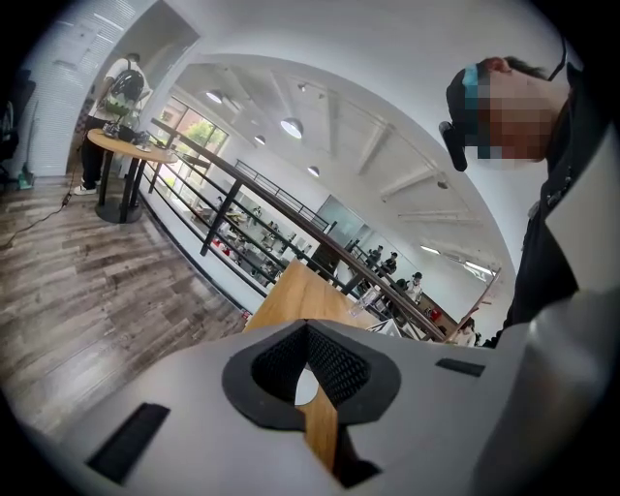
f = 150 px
1. depth from camera for pixel (210, 314)
Use a full sentence.
Pixel (210, 314) is at a depth of 0.97 m.
2. Can you see whether pixel (359, 116) or pixel (242, 162) is farther from the camera? Use a full sentence.
Of the pair pixel (359, 116) and pixel (242, 162), the one farther out is pixel (242, 162).
3. Say the depth of pixel (393, 199). Use a full sentence.
The distance between the camera and pixel (393, 199) comes out to 5.18 m.
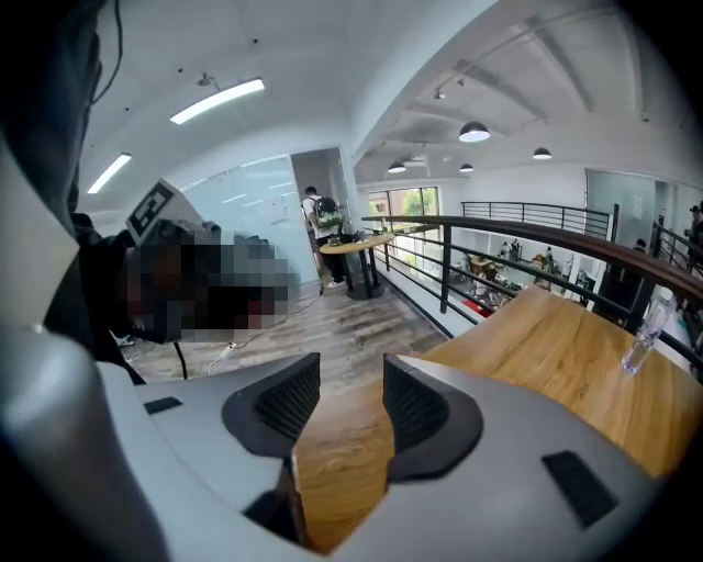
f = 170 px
4. depth from camera for pixel (342, 166)
Use a full sentence.
Pixel (342, 166) is at a depth of 2.62 m.
5. Can you see whether pixel (489, 183) or pixel (349, 333) is farther from the camera? Use a full sentence.
Of the pair pixel (489, 183) and pixel (349, 333), the one farther out is pixel (489, 183).
6. Say the depth of pixel (338, 284). Use a full sentence.
The distance between the camera and pixel (338, 284) comes out to 2.75 m.
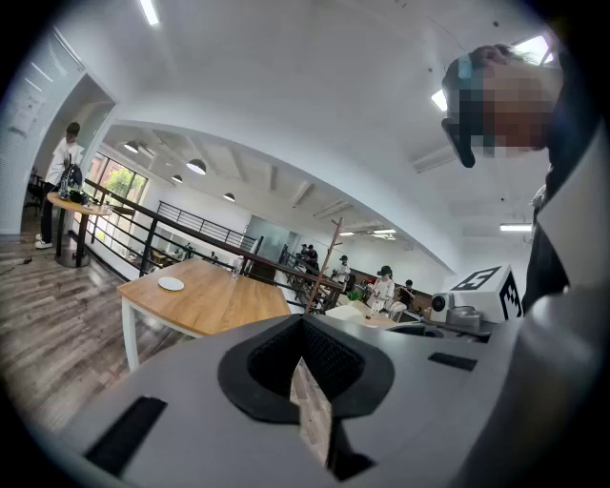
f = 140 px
7. depth from camera for pixel (260, 170)
Use a full sentence.
Pixel (260, 170) is at a depth of 5.03 m.
8. Can you see whether pixel (430, 218) or pixel (333, 208) is farther from the camera? Use a full sentence.
Of the pair pixel (430, 218) and pixel (333, 208), the one farther out is pixel (333, 208).
9. Say the depth of pixel (357, 227). Use a full sentence.
The distance between the camera and pixel (357, 227) comes out to 5.86 m.
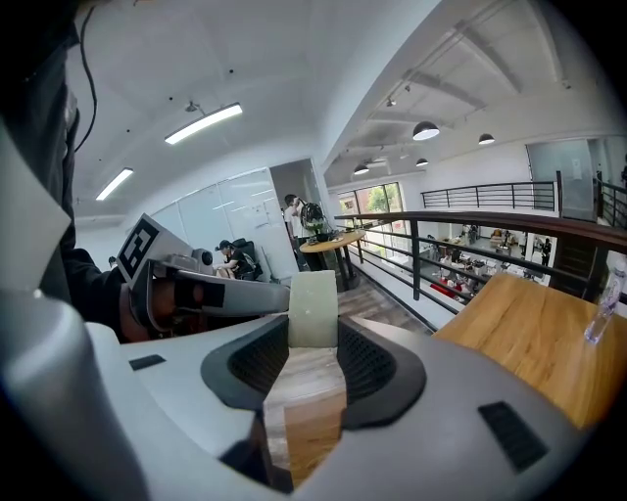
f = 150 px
10. depth from camera for pixel (212, 306)
Use a full sentence.
Pixel (212, 306) is at a depth of 0.11 m.
11. Can you see whether pixel (334, 183) or pixel (407, 295) is farther from the camera? Use a full sentence.
Of the pair pixel (334, 183) and pixel (407, 295), the one farther out is pixel (334, 183).
12. Say the depth of pixel (353, 290). Use a full sentence.
The distance between the camera and pixel (353, 290) comes out to 2.03 m.
